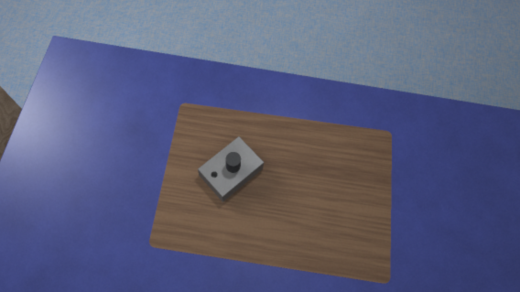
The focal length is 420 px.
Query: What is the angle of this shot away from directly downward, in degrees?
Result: 24 deg
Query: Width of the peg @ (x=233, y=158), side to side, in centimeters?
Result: 1.8cm
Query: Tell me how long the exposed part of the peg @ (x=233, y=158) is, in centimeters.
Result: 2.4cm
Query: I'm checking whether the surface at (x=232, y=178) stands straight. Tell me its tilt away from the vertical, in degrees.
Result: 89 deg
